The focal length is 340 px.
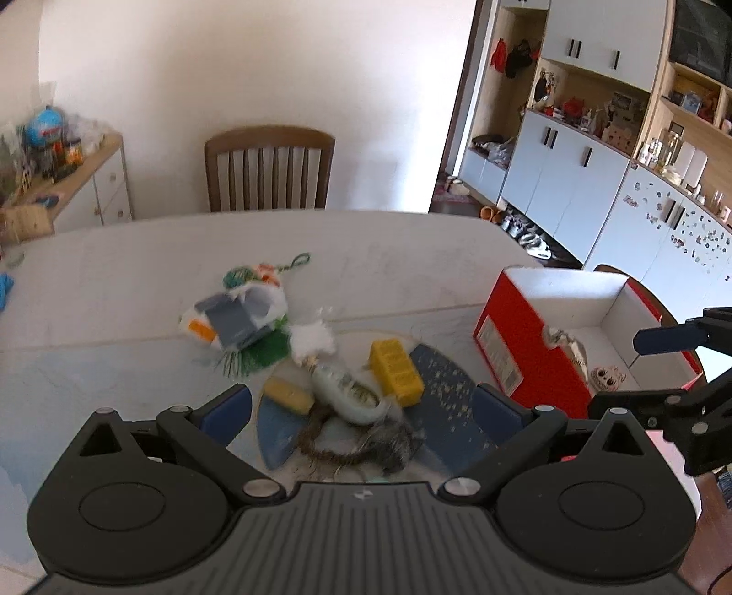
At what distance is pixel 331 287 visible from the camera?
473 millimetres

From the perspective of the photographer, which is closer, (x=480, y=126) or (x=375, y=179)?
(x=375, y=179)

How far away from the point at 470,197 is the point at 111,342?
3.074m

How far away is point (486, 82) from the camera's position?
97.19 inches

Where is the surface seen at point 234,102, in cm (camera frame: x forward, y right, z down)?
(97.1, -44.1, -69.4)

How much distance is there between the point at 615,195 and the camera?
1.598 meters

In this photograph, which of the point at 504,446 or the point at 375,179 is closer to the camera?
the point at 504,446

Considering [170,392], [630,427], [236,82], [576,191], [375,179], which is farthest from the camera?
[576,191]

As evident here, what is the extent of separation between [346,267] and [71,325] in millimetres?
417

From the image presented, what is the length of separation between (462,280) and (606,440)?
0.489 metres

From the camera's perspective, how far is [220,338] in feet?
1.131

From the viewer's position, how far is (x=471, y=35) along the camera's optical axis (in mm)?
2237

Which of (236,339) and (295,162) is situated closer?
(236,339)

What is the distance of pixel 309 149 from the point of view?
3.652ft

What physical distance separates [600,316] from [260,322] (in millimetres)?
525

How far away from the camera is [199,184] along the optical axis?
111.7 cm

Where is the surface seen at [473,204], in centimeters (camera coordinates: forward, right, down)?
(286.2, 98.6, -89.0)

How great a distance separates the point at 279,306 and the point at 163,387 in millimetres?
155

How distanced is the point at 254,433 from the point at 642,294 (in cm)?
56.4

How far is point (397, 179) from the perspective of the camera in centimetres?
139.7

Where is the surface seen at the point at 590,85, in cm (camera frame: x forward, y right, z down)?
(176.0, 173.1, -166.0)

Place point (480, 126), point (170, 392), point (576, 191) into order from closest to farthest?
point (170, 392) → point (576, 191) → point (480, 126)

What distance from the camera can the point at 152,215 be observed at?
1117mm
